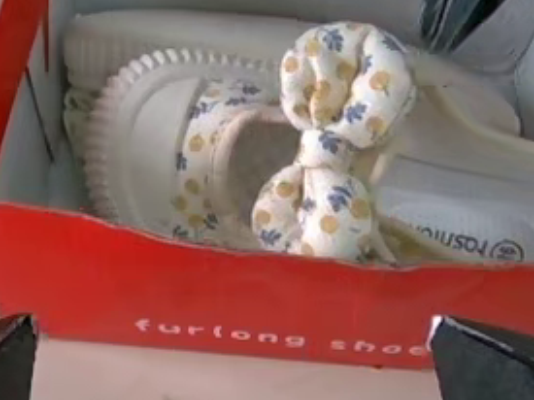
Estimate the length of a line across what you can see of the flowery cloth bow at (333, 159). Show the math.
True span ≈ 5.9 cm
Opposite edges: (320, 255), (352, 24)
Span in pixels = √((352 - 320)² + (255 - 24)²) = 233 px
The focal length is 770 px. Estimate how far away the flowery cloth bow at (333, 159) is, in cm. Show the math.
Distance = focal length × true span / span in pixels = 770 × 5.9 / 233 = 19.5 cm
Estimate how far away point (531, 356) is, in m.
0.080
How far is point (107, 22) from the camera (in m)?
0.284
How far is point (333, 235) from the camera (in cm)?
19.4
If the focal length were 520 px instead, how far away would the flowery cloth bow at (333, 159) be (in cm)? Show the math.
Distance = focal length × true span / span in pixels = 520 × 5.9 / 233 = 13.2 cm
